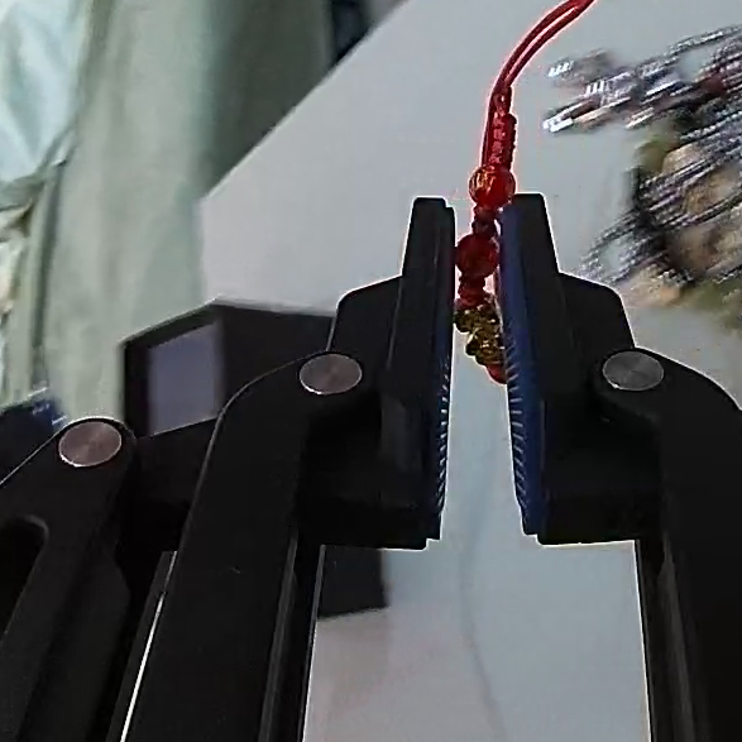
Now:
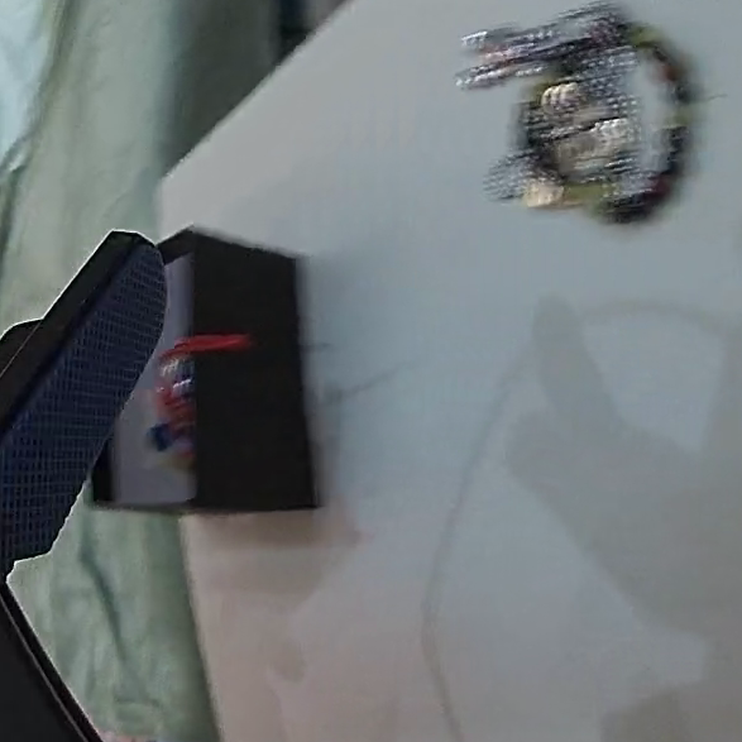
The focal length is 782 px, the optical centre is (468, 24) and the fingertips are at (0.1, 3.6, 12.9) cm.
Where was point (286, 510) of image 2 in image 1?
[356, 611]
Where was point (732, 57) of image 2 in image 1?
out of view
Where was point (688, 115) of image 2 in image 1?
out of view
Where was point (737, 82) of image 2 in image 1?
out of view
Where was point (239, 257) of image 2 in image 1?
[276, 328]
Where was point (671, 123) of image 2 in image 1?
out of view
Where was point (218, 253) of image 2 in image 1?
[249, 326]
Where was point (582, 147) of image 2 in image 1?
[713, 236]
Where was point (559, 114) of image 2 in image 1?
[681, 192]
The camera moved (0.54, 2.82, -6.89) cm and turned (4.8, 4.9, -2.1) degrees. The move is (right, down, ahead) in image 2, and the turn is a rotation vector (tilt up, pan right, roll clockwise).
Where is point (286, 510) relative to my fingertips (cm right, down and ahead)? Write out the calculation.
In image 1: (356, 611)
Lens distortion: too large to triangulate
Depth by eye ~ 25.5 cm
Right of the camera ~ -7.1 cm
Down from the camera ~ 18.9 cm
Offset = (right, down, depth) - fingertips = (-7.1, 18.9, 25.5) - (0.1, 3.6, 12.9) = (-7.2, 15.3, 12.6) cm
Between the fingers? no
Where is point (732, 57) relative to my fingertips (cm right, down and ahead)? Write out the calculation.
In image 1: out of view, so can't triangulate
Depth by eye ~ 22.4 cm
Right of the camera ~ 7.9 cm
Down from the camera ~ 1.0 cm
Offset = (right, down, depth) - fingertips = (7.9, 1.0, 22.4) - (0.1, 3.6, 12.9) = (7.8, -2.6, 9.5) cm
Between the fingers? no
